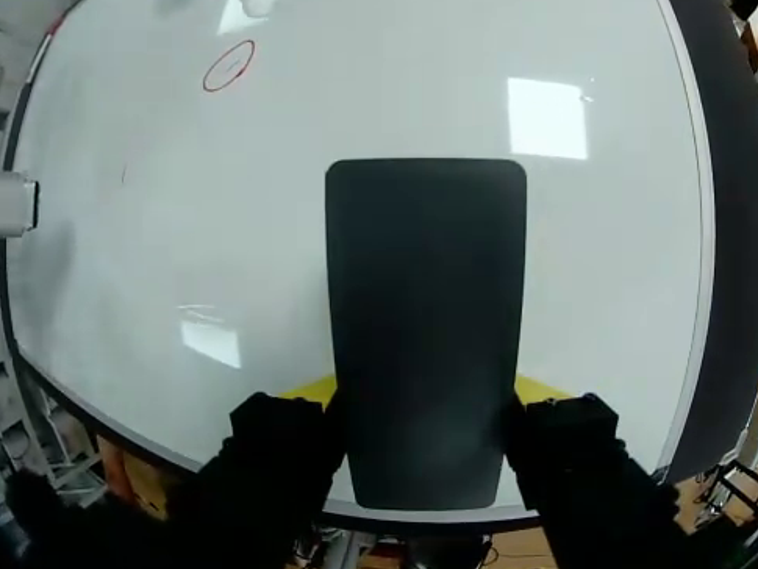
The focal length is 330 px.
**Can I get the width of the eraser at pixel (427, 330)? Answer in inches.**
1.9

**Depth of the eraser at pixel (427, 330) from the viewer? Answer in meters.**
0.080

